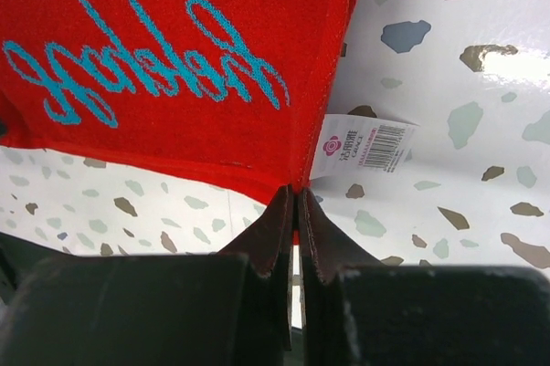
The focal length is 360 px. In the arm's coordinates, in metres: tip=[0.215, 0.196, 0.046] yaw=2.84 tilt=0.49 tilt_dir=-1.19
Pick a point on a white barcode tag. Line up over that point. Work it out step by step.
White barcode tag: pixel (354, 144)
Spot straight below the gripper: (313, 165)
Gap right in the image ~ 0.017 m
Gap up in the image ~ 0.009 m
Image right, in the arm's axes = (cos(yaw), sin(yaw)) = (cos(2.84), sin(2.84)) = (-0.955, 0.297)
Image up, in the arm's axes = (-sin(yaw), cos(yaw)) = (-0.297, -0.955)
Move = gap right * image right + gap up * image up = 0.017 * (-0.955, 0.297) + 0.009 * (-0.297, -0.955) = (-0.019, -0.004) m
Target = tip + move = (0.215, 0.196) + (-0.019, -0.004) = (0.196, 0.192) m
Distance to move = sqrt((-0.019)**2 + (-0.004)**2) = 0.019 m
Lined up before the move (within 0.02 m)? 0.019 < 0.02, so yes
